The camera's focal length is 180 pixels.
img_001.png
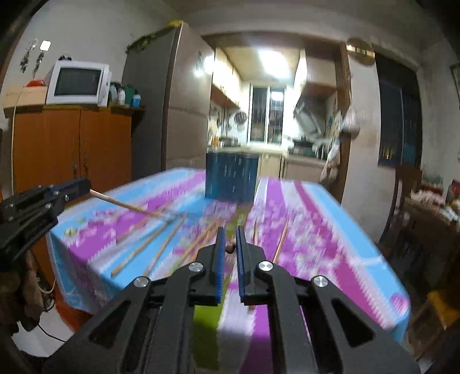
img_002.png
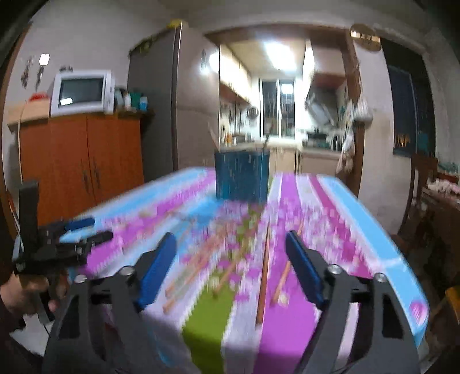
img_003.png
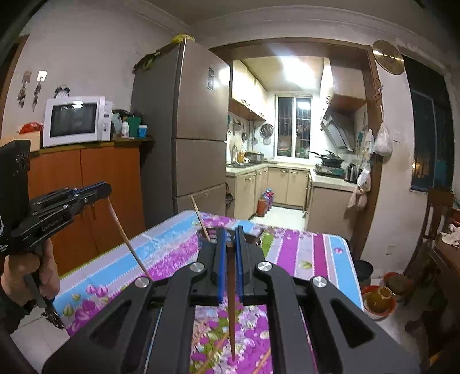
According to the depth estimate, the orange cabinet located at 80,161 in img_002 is 0.65 metres from the camera.
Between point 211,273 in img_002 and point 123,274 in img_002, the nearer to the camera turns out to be point 123,274 in img_002.
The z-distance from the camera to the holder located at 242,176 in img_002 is 0.45 metres.
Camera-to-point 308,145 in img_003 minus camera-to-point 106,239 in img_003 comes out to 2.48 metres.
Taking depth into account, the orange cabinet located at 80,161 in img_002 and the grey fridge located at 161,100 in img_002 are 0.65 metres apart.
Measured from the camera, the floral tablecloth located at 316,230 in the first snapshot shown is 0.36 metres away.
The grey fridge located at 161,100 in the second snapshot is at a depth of 1.01 metres.
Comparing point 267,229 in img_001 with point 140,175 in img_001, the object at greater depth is point 140,175 in img_001.
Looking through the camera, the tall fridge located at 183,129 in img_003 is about 0.97 metres away.
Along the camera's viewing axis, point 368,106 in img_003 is 1.09 metres out.
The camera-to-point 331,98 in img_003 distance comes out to 1.41 metres.
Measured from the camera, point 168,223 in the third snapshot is 0.74 metres away.
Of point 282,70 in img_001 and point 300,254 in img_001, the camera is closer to point 300,254 in img_001.
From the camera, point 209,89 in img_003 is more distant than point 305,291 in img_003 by 1.02 metres.
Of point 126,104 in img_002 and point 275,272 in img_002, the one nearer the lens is point 275,272 in img_002.
